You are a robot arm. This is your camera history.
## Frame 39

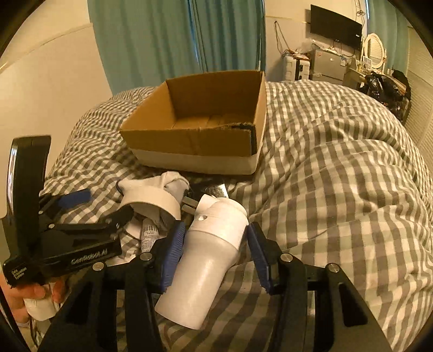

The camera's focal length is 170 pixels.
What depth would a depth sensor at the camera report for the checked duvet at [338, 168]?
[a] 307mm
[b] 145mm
b
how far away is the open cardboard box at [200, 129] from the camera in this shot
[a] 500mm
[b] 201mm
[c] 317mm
b
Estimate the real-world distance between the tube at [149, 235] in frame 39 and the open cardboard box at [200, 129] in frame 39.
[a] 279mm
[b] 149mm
b
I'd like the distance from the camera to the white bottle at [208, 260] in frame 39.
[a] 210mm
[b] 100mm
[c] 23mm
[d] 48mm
b
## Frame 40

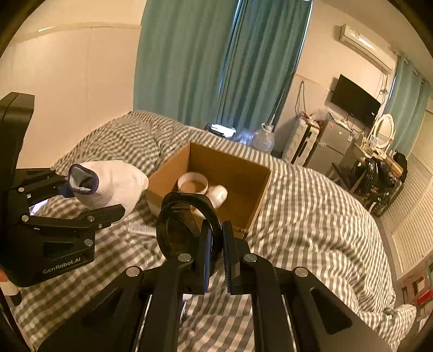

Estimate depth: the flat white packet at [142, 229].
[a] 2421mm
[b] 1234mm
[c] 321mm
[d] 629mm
c
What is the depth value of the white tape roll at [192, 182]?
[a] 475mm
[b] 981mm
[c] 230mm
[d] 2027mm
a
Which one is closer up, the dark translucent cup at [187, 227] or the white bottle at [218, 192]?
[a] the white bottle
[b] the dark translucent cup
b
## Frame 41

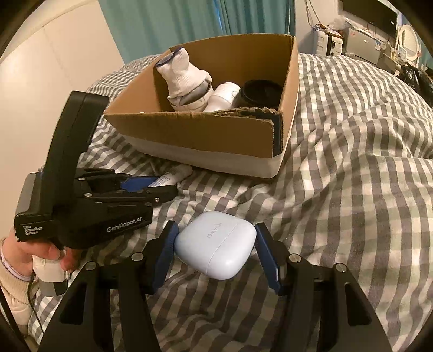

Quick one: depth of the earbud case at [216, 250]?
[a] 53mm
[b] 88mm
b
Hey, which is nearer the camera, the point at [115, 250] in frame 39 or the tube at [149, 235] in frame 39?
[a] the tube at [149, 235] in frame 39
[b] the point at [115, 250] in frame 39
b
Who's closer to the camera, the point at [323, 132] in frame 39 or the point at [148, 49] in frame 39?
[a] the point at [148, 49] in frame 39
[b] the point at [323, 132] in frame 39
b
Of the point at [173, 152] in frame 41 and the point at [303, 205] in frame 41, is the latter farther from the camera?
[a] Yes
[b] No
b
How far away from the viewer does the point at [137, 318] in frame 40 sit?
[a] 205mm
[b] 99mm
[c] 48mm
c
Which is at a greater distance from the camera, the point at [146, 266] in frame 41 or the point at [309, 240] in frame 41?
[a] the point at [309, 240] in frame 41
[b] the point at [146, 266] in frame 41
a
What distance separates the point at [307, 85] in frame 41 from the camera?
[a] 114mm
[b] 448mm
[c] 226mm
c
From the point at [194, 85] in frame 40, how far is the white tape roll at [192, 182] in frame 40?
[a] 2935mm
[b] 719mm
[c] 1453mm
c
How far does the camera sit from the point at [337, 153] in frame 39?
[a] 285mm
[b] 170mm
b
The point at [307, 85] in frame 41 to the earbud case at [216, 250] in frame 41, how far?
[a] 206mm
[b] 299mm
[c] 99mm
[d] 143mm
b
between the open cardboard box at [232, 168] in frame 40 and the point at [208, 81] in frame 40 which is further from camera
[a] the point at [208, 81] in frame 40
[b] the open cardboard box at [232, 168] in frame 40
a
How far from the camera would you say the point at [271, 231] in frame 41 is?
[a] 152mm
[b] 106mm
a
